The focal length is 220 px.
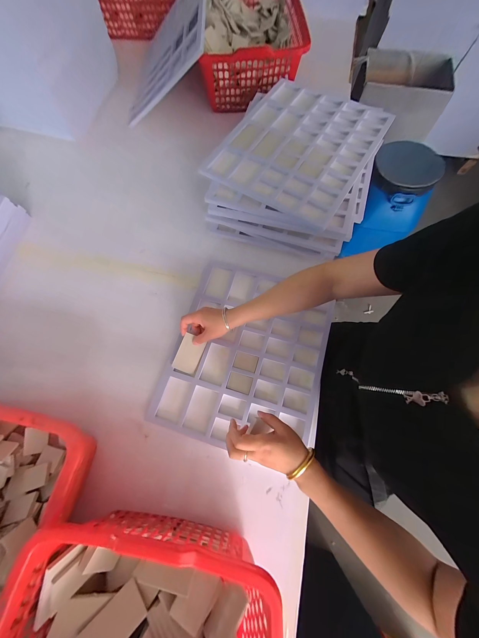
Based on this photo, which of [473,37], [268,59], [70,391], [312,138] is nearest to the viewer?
[70,391]

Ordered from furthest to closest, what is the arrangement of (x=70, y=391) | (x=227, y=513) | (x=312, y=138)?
(x=312, y=138) > (x=70, y=391) > (x=227, y=513)

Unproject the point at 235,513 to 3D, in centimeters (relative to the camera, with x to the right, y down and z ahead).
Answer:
(-0.8, 39.3, 45.2)

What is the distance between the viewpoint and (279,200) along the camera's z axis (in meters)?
0.518

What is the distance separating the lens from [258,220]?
1.759 feet

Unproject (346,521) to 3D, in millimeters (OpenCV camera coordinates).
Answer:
(152, 287, 316)

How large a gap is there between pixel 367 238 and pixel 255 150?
0.766 meters

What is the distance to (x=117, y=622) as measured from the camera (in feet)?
1.179

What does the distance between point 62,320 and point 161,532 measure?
0.519 metres

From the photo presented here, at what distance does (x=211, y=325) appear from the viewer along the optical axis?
470 millimetres

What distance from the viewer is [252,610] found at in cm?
35.4

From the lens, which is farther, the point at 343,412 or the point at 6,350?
the point at 6,350

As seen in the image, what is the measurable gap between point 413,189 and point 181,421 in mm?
1190

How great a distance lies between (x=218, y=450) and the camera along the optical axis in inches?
19.09

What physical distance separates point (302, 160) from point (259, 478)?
72.8 centimetres

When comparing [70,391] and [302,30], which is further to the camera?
[302,30]

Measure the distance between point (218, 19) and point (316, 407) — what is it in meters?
1.198

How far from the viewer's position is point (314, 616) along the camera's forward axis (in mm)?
625

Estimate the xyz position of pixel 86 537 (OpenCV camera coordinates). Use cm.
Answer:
(-20.7, 29.4, 30.2)

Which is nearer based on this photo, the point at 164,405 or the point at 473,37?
the point at 164,405

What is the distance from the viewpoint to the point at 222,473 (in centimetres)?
47.7

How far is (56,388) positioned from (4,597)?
0.324m

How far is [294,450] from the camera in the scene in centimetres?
35.4
